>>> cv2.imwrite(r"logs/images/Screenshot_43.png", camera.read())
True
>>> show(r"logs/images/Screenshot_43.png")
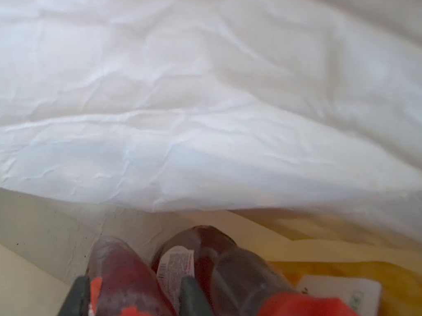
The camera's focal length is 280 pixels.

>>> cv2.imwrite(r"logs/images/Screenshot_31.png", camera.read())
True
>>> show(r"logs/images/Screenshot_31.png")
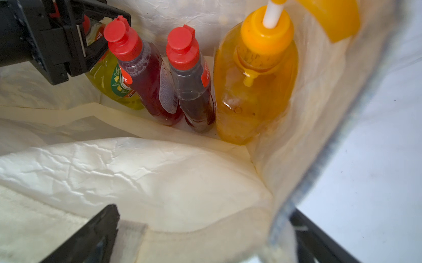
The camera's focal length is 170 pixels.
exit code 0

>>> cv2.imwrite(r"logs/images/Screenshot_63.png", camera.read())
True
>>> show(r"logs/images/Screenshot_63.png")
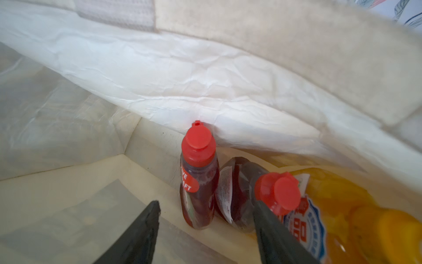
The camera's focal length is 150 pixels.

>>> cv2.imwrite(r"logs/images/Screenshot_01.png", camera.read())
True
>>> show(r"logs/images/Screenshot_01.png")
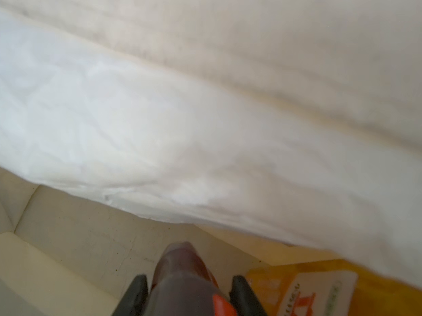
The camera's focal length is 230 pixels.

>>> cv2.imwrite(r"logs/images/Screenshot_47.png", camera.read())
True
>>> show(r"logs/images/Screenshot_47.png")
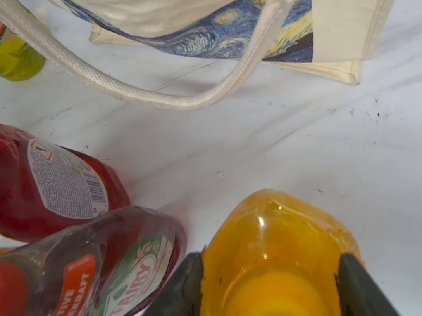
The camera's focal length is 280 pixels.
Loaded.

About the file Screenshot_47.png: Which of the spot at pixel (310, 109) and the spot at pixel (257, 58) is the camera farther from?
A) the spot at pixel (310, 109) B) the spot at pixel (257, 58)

A

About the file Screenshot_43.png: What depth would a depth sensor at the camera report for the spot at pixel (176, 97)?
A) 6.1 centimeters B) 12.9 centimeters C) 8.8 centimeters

A

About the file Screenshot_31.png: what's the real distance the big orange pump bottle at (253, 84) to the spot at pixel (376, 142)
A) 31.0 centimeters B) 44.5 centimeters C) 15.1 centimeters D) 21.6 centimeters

A

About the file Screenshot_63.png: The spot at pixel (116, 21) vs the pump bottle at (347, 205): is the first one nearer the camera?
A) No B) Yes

B

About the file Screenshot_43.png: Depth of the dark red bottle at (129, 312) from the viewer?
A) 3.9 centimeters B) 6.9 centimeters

B

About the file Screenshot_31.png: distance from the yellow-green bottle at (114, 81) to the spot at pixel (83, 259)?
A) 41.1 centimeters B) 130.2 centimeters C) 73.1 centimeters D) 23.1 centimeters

D

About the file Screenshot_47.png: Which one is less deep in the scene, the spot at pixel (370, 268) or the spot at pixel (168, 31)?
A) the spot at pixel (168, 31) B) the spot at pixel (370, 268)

A

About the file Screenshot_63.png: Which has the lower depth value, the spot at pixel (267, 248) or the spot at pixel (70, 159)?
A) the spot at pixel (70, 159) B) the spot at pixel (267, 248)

B

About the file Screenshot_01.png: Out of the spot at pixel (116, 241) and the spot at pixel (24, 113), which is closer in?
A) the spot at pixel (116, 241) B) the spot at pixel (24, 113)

B

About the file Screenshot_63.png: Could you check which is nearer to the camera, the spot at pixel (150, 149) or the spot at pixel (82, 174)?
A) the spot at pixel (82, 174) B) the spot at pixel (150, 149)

A

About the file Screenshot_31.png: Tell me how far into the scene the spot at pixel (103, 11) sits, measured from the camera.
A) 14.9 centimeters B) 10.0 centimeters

A

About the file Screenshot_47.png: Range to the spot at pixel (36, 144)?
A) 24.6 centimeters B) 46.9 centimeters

A

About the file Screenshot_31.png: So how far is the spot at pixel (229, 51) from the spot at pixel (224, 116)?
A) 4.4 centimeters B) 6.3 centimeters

B

